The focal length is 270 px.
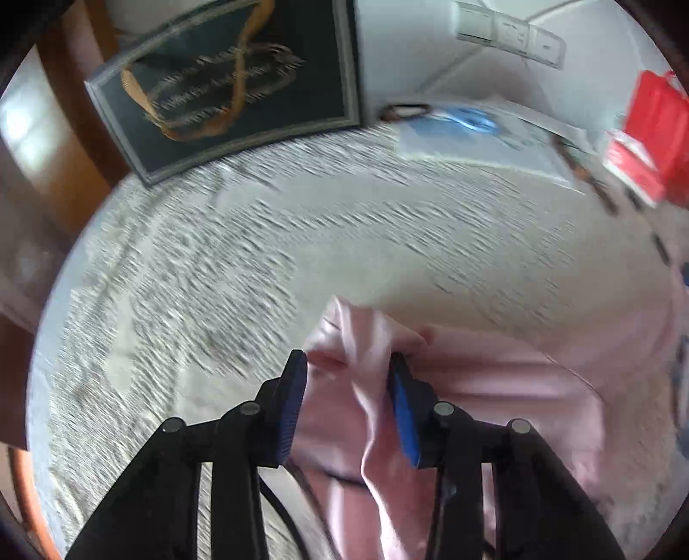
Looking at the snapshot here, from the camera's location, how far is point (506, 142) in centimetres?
21.7

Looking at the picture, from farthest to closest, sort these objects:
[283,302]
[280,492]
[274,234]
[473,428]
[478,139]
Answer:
[478,139]
[274,234]
[283,302]
[280,492]
[473,428]

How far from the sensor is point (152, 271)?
180 mm

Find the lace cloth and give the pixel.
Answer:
(215,279)

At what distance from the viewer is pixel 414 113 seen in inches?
9.72

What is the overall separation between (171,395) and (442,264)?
7.37 inches

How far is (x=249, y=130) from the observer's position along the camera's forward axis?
0.21 meters

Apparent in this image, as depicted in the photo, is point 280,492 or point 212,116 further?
point 212,116

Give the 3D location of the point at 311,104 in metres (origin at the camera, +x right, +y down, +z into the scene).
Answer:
(-0.029, -0.175, 0.205)

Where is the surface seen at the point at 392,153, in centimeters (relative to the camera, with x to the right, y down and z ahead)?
(4.4, -12.3, 21.4)

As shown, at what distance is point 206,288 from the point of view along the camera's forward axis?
0.16 m

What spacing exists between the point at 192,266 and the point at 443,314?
17.5 cm

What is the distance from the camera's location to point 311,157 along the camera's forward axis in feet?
0.73

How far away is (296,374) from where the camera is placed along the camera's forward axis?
0.10 m

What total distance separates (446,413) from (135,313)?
8.48 inches

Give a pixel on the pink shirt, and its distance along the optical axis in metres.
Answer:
(473, 387), 0.117 metres

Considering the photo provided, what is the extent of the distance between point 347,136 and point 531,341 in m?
0.24

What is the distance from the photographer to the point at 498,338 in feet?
0.40

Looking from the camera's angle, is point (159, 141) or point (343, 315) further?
point (159, 141)
